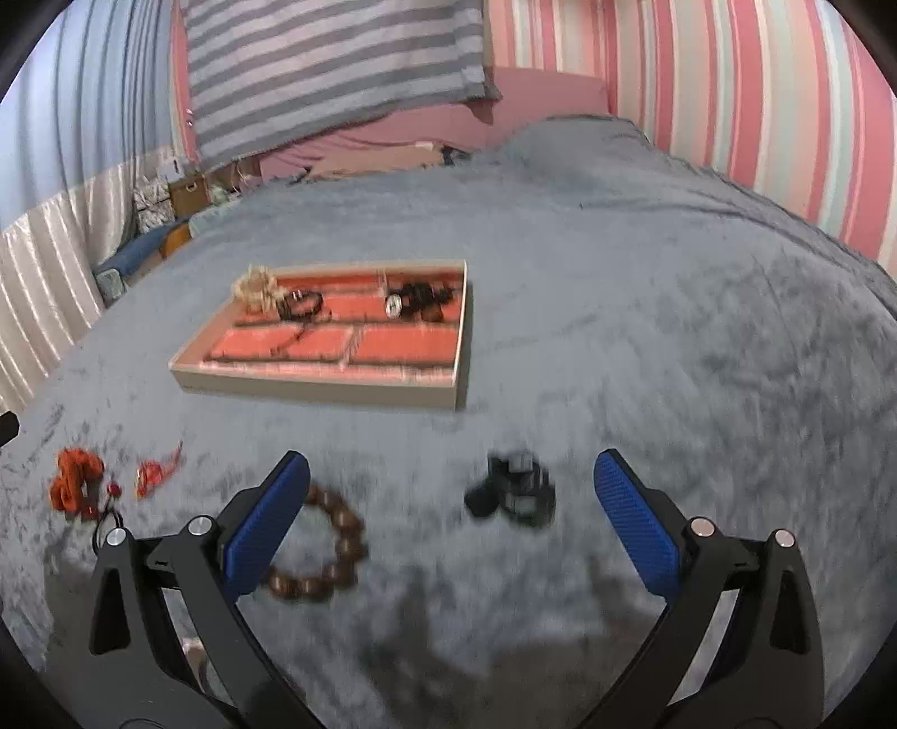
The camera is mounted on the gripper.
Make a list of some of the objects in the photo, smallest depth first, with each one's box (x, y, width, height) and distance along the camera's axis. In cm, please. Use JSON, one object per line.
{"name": "brown beaded bracelet", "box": [263, 483, 105, 119], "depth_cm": 18.7}
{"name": "brown box", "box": [169, 261, 301, 148], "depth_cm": 27.8}
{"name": "shallow rectangular box", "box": [169, 261, 300, 148], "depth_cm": 36.2}
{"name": "beige scrunchie", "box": [232, 266, 56, 48], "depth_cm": 44.9}
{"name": "black hair tie", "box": [276, 290, 47, 32], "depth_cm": 45.3}
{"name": "brown box", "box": [169, 174, 41, 44], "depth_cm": 156.1}

